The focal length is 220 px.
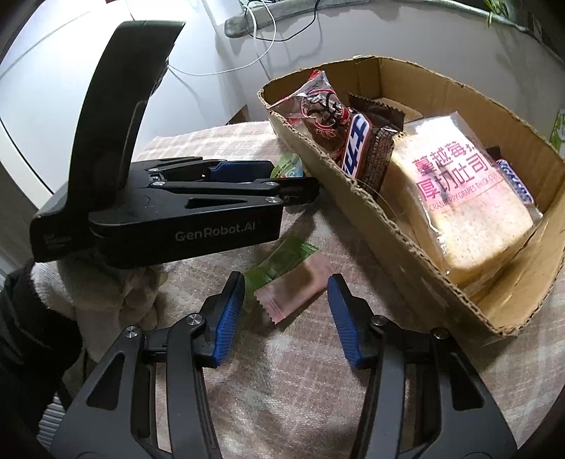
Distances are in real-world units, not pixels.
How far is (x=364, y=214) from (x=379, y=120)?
0.171 feet

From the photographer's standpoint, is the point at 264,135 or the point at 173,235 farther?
the point at 264,135

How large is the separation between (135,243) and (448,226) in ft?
0.440

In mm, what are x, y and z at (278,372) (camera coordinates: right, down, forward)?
(-3, 82, 100)

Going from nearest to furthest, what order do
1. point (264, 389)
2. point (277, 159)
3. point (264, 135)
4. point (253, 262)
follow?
point (264, 389)
point (253, 262)
point (277, 159)
point (264, 135)

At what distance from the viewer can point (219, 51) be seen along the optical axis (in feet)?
1.626

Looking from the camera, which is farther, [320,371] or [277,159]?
[277,159]

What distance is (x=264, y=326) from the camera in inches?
4.68

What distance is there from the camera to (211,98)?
1.745 ft

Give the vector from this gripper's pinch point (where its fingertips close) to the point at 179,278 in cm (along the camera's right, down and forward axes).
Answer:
(-8.5, 0.8, 2.7)

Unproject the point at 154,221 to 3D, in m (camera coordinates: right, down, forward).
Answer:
(-0.044, -0.001, 0.065)

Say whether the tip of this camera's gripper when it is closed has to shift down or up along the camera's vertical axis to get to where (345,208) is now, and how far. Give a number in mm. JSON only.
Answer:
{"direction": "up", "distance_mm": 45}

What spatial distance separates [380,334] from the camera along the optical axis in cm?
6.8

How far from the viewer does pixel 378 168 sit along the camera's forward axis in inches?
4.27

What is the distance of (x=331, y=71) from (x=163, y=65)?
0.677ft

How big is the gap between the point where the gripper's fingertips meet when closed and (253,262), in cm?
3.1

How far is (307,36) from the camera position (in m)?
0.420

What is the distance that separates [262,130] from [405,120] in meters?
0.170

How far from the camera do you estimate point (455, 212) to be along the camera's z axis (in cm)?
8.6

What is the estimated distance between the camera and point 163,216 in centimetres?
6.8

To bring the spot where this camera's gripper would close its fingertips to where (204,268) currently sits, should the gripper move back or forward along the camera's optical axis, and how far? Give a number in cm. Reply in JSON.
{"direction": "forward", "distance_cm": 2.7}

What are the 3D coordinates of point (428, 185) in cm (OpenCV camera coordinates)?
(7.9, -2.1, 9.9)

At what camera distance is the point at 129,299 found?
99 mm

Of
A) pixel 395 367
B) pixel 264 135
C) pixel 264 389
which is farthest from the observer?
pixel 264 135

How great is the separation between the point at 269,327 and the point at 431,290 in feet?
0.298

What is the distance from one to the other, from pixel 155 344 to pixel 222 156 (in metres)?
0.219

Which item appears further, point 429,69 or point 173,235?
point 429,69
